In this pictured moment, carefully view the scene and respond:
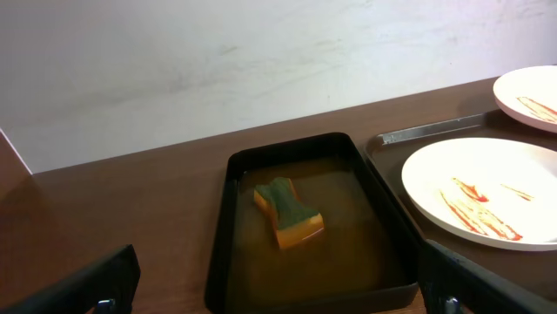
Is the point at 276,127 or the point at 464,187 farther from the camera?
the point at 276,127

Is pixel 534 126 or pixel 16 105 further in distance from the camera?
pixel 16 105

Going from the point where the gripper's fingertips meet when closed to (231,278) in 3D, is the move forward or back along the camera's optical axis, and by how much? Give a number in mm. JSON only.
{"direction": "forward", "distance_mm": 199}

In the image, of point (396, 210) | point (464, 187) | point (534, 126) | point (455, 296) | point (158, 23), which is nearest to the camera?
point (455, 296)

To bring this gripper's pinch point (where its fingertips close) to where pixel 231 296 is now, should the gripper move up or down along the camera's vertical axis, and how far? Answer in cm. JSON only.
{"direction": "down", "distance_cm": 10.2}

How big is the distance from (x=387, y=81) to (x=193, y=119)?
43.0 centimetres

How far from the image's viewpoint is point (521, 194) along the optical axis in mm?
315

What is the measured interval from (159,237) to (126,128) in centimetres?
34.6

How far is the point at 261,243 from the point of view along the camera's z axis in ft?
1.07

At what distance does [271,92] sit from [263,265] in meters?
0.40

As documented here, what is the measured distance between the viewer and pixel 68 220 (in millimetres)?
453

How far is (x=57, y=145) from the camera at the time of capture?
24.57 inches

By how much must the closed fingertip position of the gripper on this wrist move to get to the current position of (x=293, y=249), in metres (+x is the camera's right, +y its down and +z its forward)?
(0.016, 0.067, 0.217)

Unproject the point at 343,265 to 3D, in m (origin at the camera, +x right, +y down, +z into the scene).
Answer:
(0.064, 0.107, 0.281)

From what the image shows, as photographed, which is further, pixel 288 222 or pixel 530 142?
pixel 530 142

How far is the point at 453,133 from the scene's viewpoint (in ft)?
1.46

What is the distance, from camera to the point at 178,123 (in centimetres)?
62.1

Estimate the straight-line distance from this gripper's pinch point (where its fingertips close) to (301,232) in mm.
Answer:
223

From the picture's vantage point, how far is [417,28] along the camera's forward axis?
0.56 meters

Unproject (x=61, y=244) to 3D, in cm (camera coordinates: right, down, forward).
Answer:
(-31.3, 12.4, 40.1)

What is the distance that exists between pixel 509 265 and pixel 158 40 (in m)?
0.61

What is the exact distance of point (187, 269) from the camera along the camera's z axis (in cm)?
31.9

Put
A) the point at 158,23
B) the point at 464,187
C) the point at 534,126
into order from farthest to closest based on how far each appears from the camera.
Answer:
the point at 158,23 > the point at 534,126 > the point at 464,187

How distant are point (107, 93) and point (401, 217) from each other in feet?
1.95

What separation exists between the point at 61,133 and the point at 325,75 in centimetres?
58.7

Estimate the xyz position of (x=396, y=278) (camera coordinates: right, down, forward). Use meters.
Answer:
(0.108, 0.111, 0.259)

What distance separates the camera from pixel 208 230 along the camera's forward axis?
0.37 m
